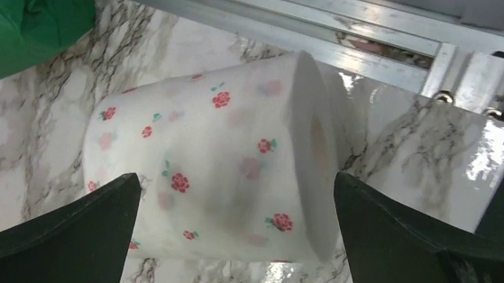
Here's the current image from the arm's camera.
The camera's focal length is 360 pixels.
Prompt: Which side of the white paper towel roll located at (230, 147), left or right in the image, would need padding to protect it from a sideways knock against the green roll located at (25, 1)?
Response: left

Prompt: After a vertical flip of this frame, where would the green roll located at (25, 1) appear: left or right?
Response: left

